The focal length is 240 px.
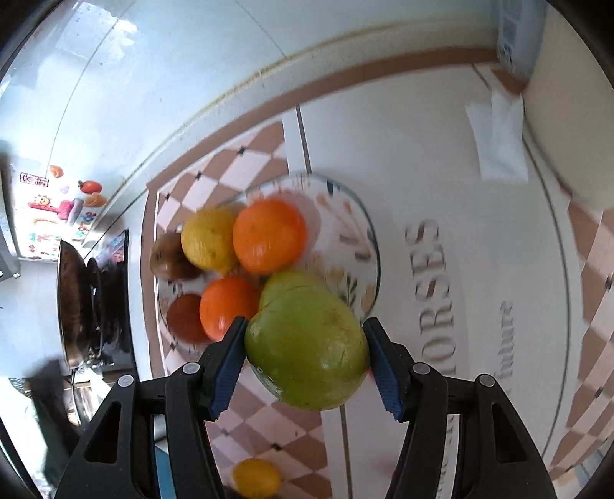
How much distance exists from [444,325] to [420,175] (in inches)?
4.97

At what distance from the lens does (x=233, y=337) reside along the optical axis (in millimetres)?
93

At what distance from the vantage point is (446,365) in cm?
15.4

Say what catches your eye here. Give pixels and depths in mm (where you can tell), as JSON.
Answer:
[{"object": "glass plate", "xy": [370, 245]}, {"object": "yellow lemon", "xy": [209, 238], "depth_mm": 192}, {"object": "tablecloth", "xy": [479, 214], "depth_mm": 154}, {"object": "brown kiwi", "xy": [168, 255], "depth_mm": 211}, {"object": "dark red fruit", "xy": [186, 318], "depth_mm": 207}, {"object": "green apple", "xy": [307, 347], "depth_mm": 82}]

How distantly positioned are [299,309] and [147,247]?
387 millimetres

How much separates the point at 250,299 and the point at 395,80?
27.2 centimetres

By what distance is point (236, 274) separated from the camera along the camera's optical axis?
0.727ft

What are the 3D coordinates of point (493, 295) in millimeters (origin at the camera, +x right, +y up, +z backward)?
(149, -27, -144)

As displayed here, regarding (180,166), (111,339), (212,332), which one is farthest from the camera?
(111,339)

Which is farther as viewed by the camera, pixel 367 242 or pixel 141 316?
pixel 141 316

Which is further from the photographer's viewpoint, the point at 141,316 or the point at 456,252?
the point at 141,316

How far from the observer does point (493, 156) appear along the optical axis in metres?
0.138

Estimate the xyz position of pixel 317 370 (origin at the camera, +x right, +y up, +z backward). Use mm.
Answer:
(4, -40, -81)

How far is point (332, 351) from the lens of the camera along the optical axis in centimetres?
8.2

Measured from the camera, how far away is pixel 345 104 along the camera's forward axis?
215 millimetres

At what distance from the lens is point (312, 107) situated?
0.762 ft

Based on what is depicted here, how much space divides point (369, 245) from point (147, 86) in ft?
1.041

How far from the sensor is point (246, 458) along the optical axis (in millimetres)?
226
